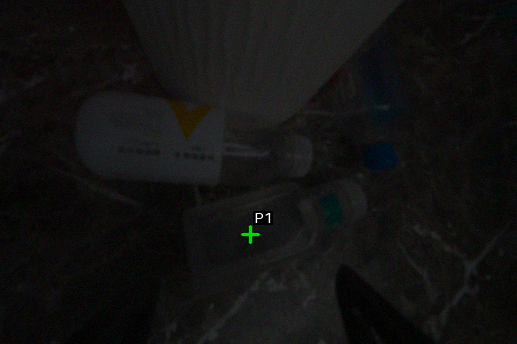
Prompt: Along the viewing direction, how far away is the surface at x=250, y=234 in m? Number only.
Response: 0.143

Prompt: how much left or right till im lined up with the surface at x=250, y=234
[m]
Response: 0.005 to the right

